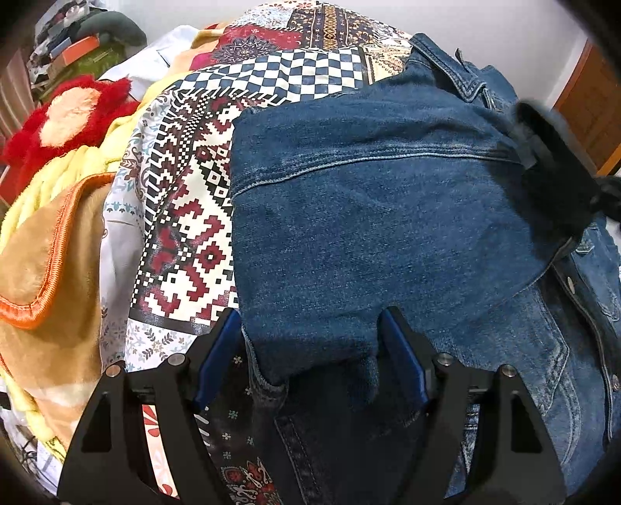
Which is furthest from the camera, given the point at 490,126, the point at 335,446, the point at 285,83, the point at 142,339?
the point at 285,83

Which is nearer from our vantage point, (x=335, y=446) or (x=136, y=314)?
(x=335, y=446)

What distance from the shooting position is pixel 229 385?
124 mm

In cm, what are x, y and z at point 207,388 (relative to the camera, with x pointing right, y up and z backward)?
(-3.6, -4.8, -6.6)

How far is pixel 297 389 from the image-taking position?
0.103 m

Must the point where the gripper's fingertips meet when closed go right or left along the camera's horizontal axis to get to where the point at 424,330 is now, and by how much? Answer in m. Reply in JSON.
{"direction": "right", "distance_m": 0.055}

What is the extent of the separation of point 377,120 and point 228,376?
19.9 centimetres

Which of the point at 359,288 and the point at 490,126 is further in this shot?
the point at 490,126

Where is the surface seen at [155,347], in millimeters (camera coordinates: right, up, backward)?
(-101, -63, -120)

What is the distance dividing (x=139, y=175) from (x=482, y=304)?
0.256 m

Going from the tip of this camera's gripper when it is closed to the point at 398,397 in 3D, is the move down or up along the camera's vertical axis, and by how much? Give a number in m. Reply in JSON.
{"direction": "down", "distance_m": 0.034}

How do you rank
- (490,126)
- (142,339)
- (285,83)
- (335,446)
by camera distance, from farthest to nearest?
(285,83)
(490,126)
(142,339)
(335,446)

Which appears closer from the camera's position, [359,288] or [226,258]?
[359,288]

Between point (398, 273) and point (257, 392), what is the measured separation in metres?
0.095

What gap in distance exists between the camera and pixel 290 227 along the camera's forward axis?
0.426ft

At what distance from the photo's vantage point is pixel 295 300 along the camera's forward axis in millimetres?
115

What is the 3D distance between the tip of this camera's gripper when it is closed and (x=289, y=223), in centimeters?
5.1

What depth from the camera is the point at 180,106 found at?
178mm

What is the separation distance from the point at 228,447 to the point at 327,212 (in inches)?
6.39

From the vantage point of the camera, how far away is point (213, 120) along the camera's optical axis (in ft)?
0.627

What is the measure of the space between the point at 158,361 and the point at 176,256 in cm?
7.2

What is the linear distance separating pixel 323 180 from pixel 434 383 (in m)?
0.118

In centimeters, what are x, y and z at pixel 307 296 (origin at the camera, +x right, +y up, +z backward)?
(-0.2, -2.2, -11.4)

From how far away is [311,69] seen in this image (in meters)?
0.219

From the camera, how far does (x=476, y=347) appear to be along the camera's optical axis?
92mm

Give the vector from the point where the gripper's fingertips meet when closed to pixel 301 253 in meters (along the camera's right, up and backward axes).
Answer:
(-0.005, 0.033, 0.007)

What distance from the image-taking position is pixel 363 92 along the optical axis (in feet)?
0.623
